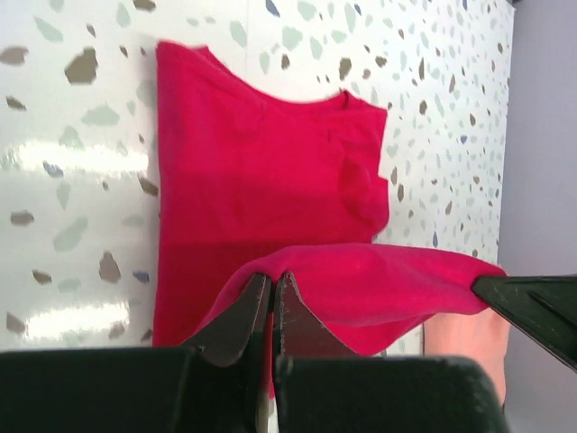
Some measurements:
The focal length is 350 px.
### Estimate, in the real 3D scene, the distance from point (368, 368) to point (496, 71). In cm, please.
65.3

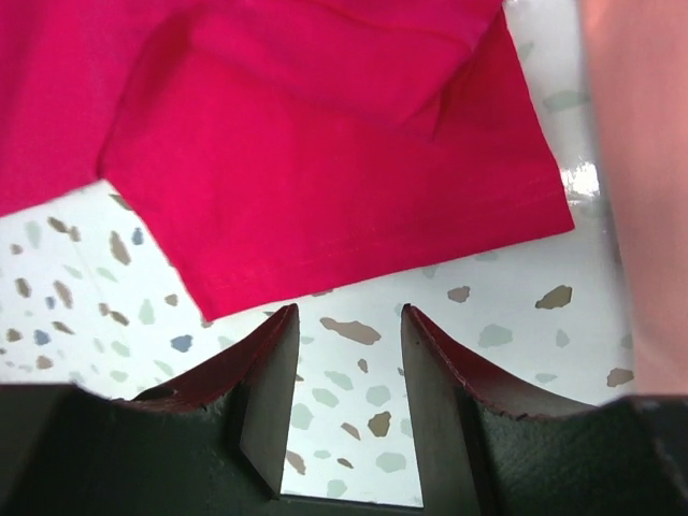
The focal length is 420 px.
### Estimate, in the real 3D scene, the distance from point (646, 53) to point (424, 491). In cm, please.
13.0

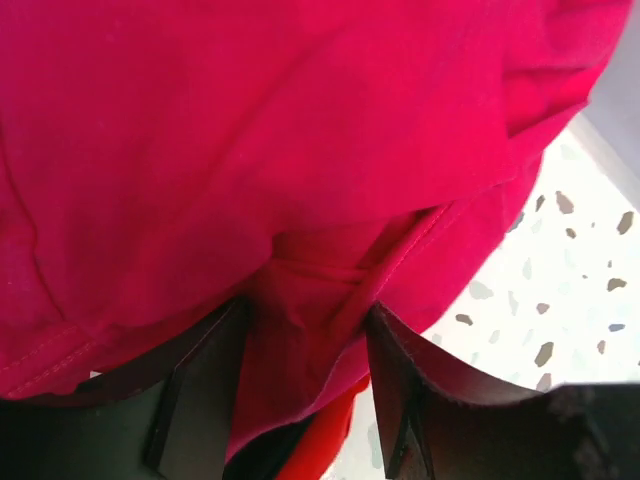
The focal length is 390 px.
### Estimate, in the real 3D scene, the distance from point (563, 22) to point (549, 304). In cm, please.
19.3

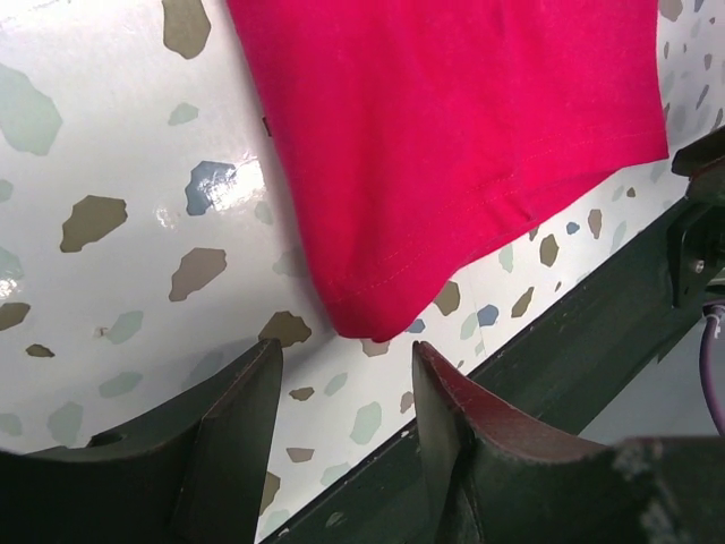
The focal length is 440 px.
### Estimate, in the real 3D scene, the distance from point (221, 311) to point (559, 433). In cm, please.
10.5

